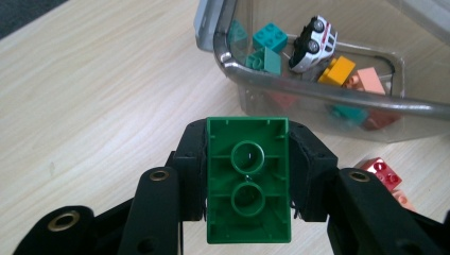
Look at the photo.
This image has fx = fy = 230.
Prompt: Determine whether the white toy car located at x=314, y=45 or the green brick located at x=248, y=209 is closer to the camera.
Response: The green brick.

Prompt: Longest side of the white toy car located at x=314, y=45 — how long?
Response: Approximately 2.6in.

